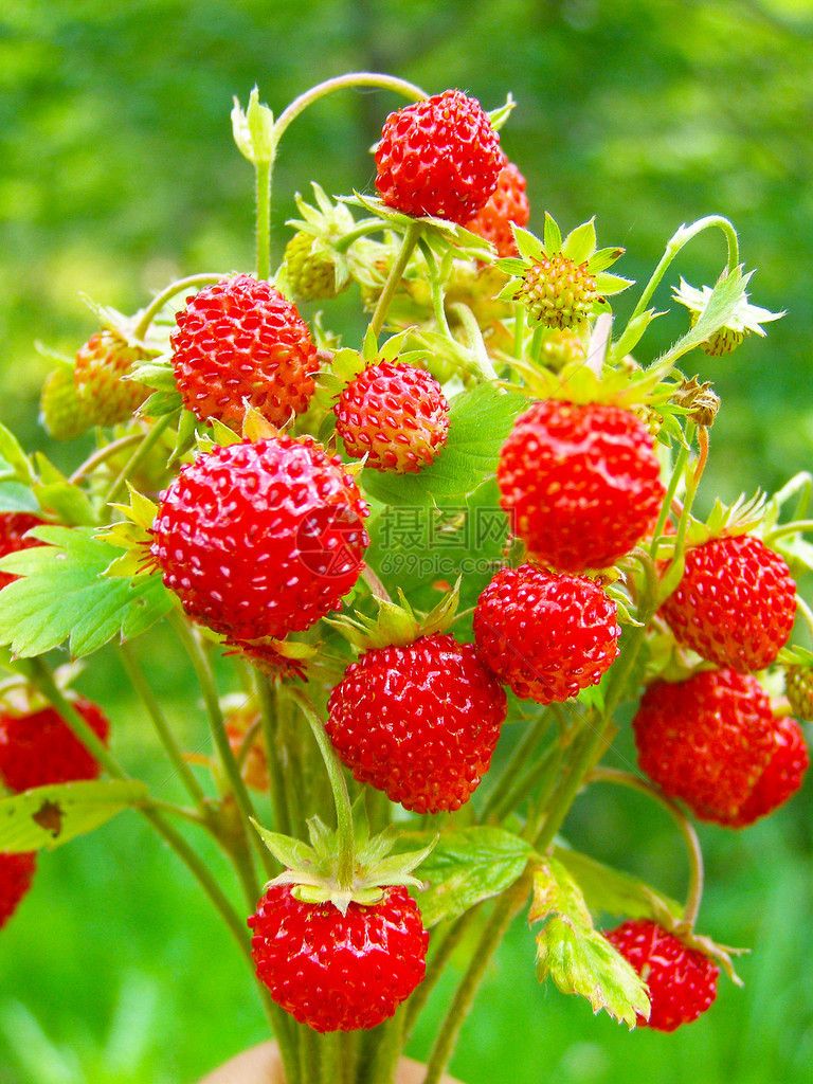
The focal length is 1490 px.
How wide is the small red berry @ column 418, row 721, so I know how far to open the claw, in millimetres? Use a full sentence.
The span of the small red berry @ column 418, row 721 from edge to edge is 13 millimetres.
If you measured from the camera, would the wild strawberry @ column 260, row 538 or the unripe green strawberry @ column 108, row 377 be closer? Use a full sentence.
The nearer to the camera, of the wild strawberry @ column 260, row 538 and the unripe green strawberry @ column 108, row 377, is the wild strawberry.
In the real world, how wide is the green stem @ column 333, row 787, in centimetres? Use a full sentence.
The span of the green stem @ column 333, row 787 from edge to edge is 0.1 centimetres.
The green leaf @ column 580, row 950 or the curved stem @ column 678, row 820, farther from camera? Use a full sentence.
In terms of distance to the camera, between the green leaf @ column 580, row 950 and the curved stem @ column 678, row 820 the larger belongs to the curved stem.
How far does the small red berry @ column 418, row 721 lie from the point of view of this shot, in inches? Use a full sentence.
The range from the camera to the small red berry @ column 418, row 721 is 4.3 inches.
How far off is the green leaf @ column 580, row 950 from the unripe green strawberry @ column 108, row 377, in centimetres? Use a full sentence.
Going straight from the unripe green strawberry @ column 108, row 377 to the green leaf @ column 580, row 950 covers 6.3 centimetres.
